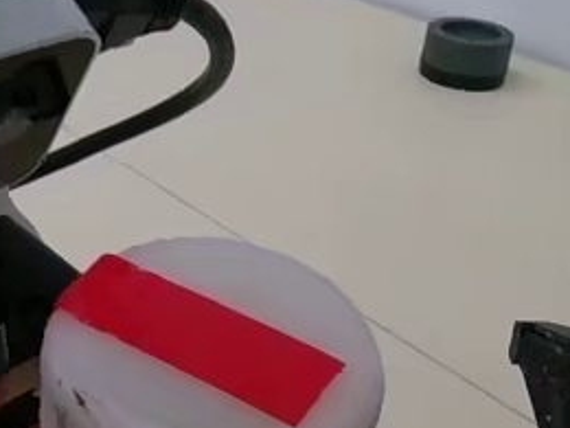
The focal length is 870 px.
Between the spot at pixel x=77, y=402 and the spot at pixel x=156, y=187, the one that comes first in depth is the spot at pixel x=77, y=402.
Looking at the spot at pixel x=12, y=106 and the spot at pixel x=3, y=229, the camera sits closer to the spot at pixel x=12, y=106.
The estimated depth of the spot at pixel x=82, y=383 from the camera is 4.0 inches.
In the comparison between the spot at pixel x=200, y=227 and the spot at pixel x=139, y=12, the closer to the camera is the spot at pixel x=139, y=12.
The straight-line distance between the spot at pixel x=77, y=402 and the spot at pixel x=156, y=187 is 15.2 inches.
